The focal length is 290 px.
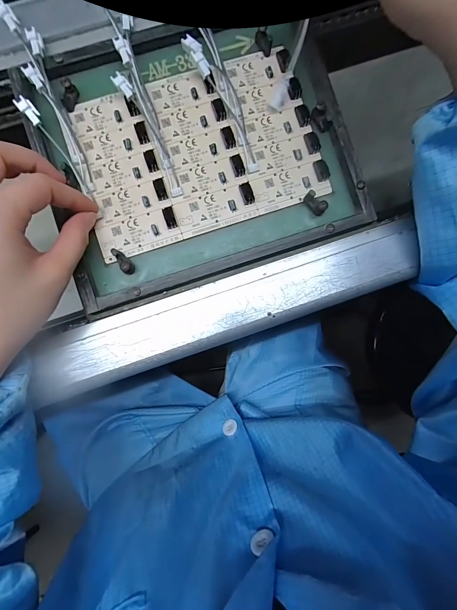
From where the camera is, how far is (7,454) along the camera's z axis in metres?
0.191

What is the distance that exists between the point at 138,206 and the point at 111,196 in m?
0.024

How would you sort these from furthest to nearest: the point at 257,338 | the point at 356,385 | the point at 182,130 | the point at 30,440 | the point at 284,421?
the point at 356,385
the point at 257,338
the point at 284,421
the point at 182,130
the point at 30,440

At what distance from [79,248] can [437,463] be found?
1.091ft

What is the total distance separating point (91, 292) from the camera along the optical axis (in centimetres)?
22.1

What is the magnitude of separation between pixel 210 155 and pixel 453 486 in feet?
1.041

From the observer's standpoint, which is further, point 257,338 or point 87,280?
point 257,338

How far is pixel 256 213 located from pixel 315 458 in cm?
24.2

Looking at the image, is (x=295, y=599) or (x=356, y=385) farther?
(x=356, y=385)

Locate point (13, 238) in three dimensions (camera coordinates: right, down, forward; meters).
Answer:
(-0.121, -0.038, 0.163)

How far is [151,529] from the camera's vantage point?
0.255 m

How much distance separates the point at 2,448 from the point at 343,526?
0.252 m

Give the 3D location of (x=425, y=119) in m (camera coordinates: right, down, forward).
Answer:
(0.127, -0.119, 0.185)

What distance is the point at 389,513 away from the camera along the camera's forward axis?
21.5 centimetres

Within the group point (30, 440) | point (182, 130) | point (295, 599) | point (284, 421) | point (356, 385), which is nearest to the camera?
point (295, 599)

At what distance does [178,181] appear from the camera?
0.765ft

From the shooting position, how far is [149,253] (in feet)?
0.764

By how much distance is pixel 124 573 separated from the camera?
0.227 m

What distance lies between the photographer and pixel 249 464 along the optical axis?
296mm

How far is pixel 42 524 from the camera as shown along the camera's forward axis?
92.9 cm

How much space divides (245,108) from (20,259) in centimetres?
20.4

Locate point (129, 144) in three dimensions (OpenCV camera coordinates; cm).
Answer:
(-8.0, -12.9, 23.1)

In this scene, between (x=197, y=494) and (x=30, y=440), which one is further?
(x=197, y=494)
